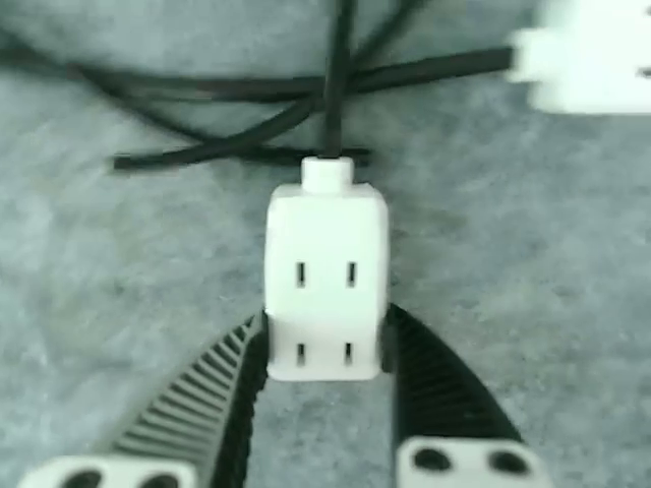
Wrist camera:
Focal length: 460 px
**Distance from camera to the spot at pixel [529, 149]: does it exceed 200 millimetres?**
No

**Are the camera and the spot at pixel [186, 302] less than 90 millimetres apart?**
No

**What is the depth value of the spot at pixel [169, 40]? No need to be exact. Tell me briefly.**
Roughly 113 millimetres.

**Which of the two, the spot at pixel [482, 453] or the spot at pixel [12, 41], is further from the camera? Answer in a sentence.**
The spot at pixel [12, 41] is further away.

